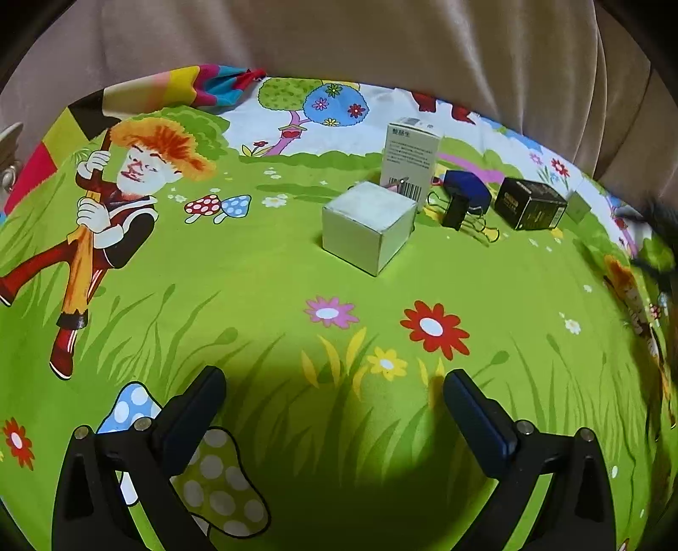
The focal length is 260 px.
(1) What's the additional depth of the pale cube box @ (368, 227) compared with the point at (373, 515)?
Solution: Around 5.4cm deeper.
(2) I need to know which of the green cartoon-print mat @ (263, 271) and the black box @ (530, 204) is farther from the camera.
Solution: Farther: the black box
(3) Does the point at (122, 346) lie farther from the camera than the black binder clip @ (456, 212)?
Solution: nope
